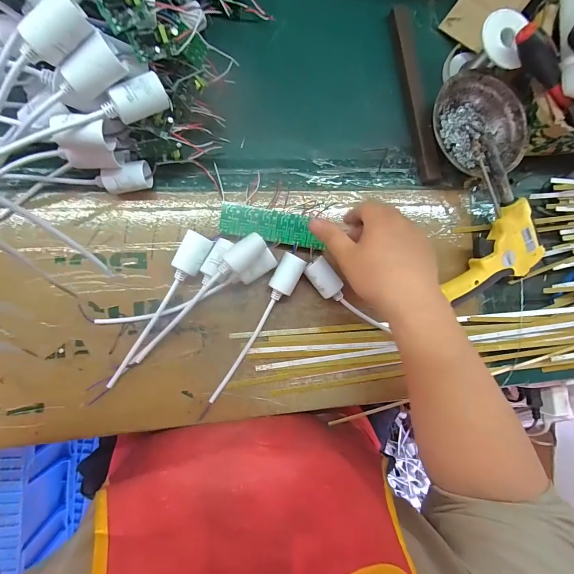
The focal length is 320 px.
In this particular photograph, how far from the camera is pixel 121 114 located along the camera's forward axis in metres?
0.28

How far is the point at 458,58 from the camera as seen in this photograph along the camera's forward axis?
1.417ft

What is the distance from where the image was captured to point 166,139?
1.072 feet

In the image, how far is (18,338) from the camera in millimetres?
331

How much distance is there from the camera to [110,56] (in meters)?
0.26

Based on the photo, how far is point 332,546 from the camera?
222 mm

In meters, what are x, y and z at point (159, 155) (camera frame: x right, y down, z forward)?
(-0.133, -0.136, 0.346)

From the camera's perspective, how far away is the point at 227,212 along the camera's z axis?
1.198 feet

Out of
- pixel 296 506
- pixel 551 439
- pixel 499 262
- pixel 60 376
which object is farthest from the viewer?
pixel 551 439

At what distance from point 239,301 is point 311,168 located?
0.18m

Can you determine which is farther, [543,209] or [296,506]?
[543,209]

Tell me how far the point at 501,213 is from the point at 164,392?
0.44 m

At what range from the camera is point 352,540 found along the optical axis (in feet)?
0.74

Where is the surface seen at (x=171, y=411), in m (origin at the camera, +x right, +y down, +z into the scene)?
(-0.126, 0.137, 0.344)

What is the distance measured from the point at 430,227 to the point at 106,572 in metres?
0.45

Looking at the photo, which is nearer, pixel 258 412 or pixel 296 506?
pixel 296 506

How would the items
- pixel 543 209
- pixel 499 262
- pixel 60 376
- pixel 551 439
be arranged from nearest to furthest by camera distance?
pixel 60 376 < pixel 499 262 < pixel 543 209 < pixel 551 439

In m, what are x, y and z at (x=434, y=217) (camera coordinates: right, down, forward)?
(0.188, -0.087, 0.409)

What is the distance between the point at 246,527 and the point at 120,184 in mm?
336

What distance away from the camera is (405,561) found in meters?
0.21

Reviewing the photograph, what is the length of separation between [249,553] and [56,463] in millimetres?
692

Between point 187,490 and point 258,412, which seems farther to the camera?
point 258,412

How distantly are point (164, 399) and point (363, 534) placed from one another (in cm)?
23.2
